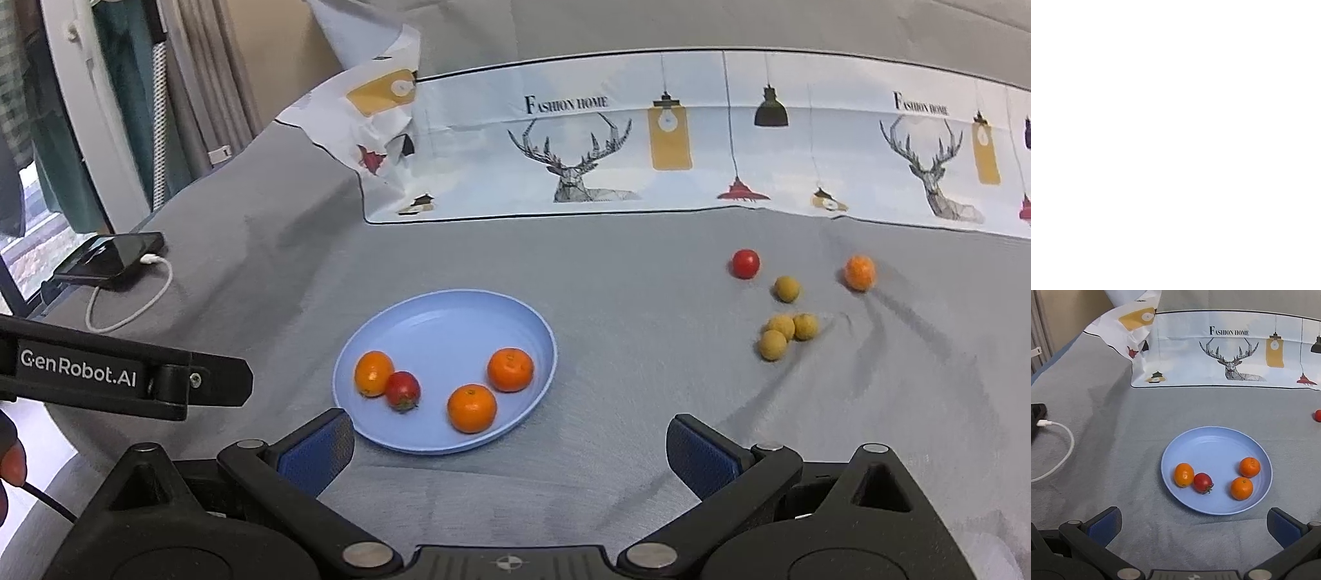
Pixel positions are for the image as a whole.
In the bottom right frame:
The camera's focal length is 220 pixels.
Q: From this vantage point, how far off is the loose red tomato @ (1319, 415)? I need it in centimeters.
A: Close to 47.8 cm.
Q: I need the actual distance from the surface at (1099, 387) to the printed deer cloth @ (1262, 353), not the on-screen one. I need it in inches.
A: approx 20.7 in
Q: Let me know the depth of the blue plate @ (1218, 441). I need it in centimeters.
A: About 43.8 cm.
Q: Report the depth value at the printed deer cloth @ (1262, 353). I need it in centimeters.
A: 66.2 cm, roughly.
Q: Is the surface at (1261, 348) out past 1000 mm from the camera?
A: No.
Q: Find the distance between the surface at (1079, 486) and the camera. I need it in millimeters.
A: Approximately 312 mm.
